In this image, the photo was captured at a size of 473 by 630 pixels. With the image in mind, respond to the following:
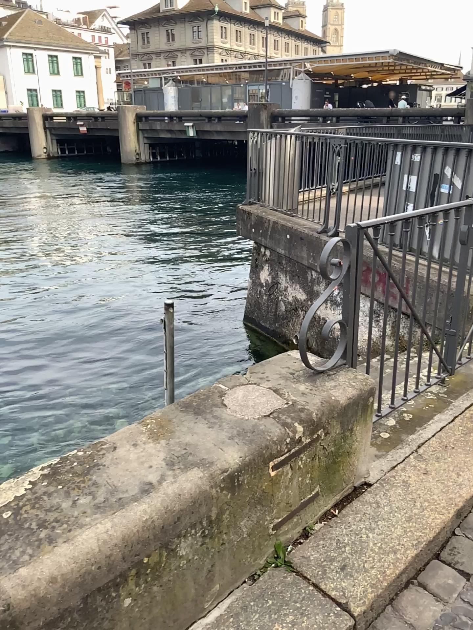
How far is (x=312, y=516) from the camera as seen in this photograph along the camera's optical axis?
1.96 metres

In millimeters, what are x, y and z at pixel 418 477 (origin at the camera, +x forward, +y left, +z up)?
(2195, -766, -708)

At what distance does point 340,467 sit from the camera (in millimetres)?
2064

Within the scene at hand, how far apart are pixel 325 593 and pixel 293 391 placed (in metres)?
0.67

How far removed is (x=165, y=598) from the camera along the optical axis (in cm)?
147

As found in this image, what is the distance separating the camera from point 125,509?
4.47 feet

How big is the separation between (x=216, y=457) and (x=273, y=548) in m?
0.46

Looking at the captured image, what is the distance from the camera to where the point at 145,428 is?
1706mm

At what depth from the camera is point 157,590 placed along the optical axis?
4.73 ft

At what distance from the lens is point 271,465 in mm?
1701

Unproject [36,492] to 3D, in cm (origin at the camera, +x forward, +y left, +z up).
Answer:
(142, 54, -50)

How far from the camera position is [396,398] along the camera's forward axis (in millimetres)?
2793

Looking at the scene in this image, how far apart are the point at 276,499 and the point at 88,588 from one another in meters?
0.71

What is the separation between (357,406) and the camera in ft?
6.66

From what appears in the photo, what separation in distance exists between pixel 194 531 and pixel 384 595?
0.72 meters

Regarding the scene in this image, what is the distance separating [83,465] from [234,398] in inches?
23.1

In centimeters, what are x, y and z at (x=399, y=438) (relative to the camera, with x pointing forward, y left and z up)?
(247, -77, -61)
